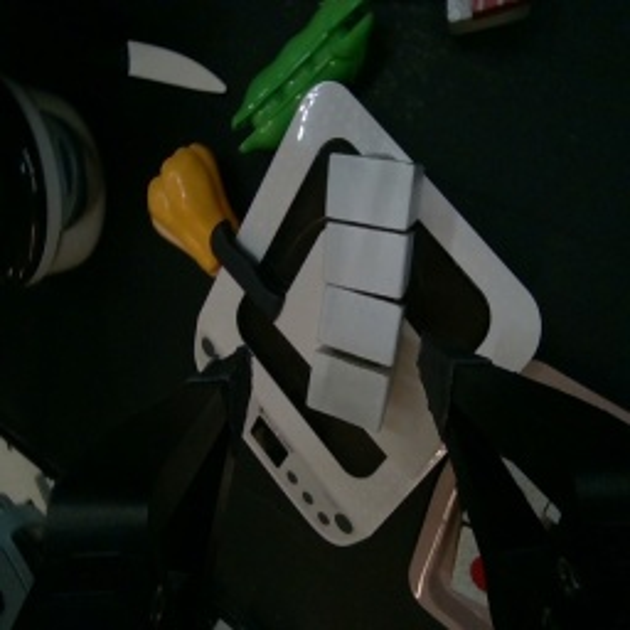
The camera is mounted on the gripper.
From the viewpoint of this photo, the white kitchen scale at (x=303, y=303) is 22.5 centimeters away.
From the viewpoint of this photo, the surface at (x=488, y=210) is 21.6 centimeters away.
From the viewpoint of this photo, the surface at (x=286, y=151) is 21.9 centimeters away.
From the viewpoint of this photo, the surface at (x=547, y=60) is 19.5 centimeters away.
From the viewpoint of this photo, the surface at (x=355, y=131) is 20.6 centimeters away.
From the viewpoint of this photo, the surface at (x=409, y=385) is 21.1 centimeters away.
